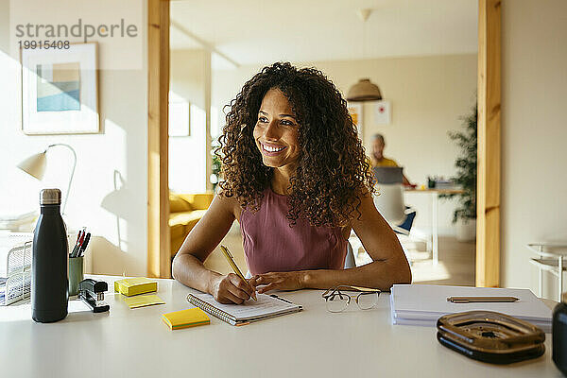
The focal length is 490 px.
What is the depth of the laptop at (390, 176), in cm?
451.6
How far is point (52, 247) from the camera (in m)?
1.030
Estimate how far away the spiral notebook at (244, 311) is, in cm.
114.0
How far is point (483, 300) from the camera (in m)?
1.140
